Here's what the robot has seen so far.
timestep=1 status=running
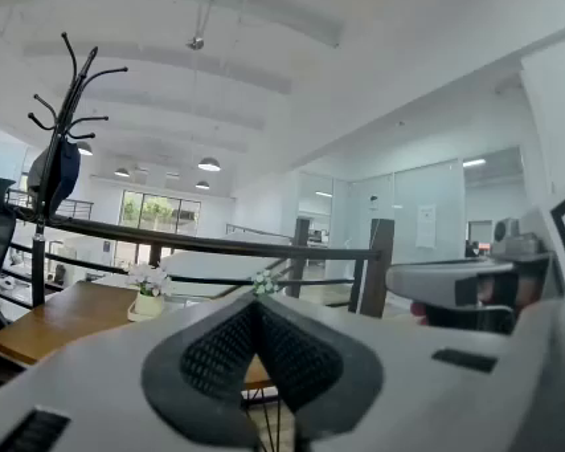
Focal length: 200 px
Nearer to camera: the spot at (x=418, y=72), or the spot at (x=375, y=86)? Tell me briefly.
Looks like the spot at (x=418, y=72).
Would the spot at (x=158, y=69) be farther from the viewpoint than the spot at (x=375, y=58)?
yes
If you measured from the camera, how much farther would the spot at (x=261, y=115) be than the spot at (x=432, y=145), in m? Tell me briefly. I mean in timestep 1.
About 1.13 m further away.
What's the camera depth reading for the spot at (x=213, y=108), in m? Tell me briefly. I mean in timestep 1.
About 3.59 m.
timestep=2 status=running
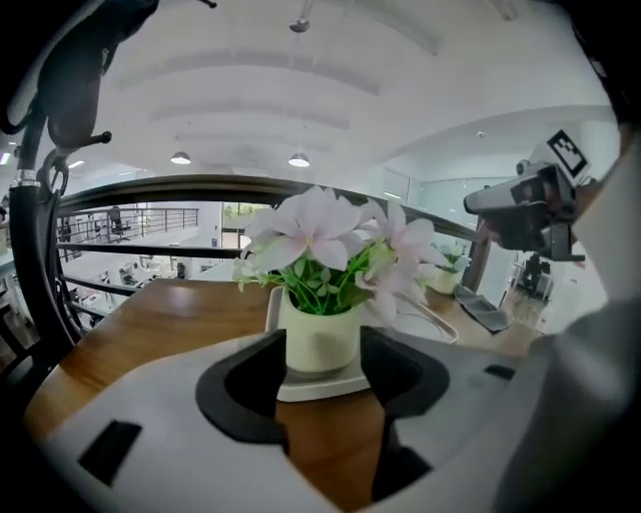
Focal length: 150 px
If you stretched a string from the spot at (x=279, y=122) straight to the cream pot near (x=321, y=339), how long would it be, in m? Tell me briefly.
It comes to 4.50 m.
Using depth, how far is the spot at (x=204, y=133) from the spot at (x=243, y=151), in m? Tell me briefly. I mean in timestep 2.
Roughly 1.31 m.
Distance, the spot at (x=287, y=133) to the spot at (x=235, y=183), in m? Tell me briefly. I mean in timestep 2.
My estimate is 4.33 m.
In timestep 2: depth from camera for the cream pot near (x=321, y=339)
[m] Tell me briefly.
Estimated at 0.14 m.
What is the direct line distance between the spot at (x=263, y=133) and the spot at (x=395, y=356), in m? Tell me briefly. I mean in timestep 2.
My estimate is 4.93 m.
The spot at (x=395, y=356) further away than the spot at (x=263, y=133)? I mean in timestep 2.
no
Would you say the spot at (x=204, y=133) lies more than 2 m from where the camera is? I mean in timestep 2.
yes
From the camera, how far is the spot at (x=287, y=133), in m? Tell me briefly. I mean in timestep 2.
That's 3.34 m.
